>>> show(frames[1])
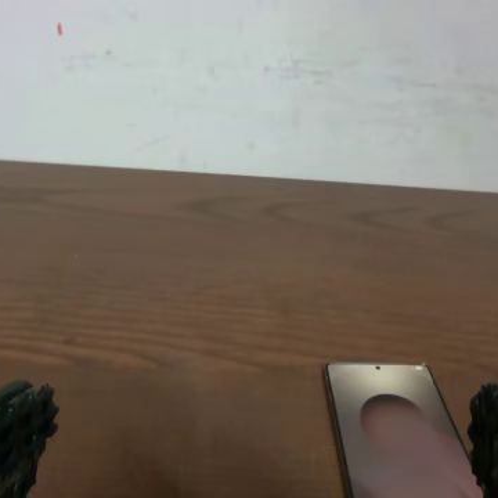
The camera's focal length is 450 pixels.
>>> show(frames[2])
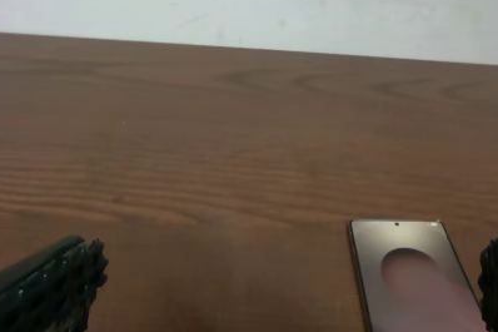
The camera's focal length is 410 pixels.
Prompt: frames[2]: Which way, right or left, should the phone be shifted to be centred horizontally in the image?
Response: Left

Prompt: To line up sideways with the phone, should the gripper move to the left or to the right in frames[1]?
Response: Right

